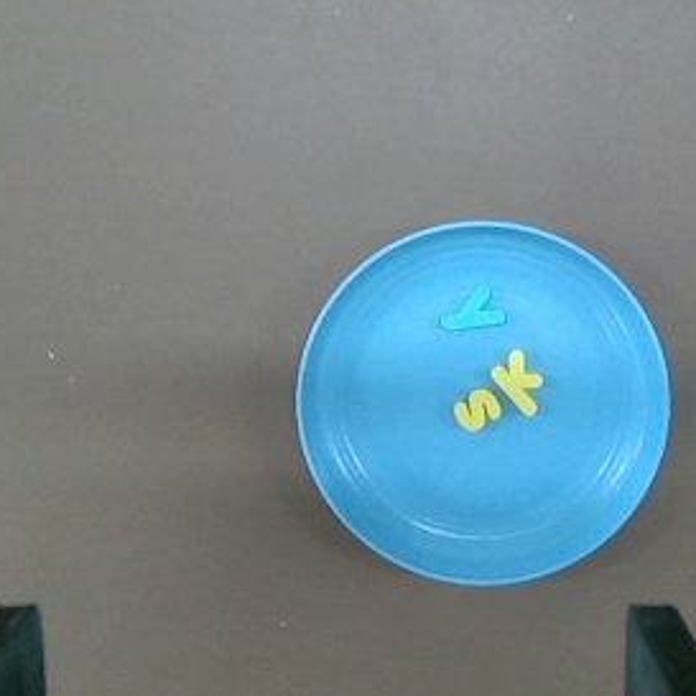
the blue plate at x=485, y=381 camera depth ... 541 mm
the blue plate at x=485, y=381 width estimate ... 197 mm
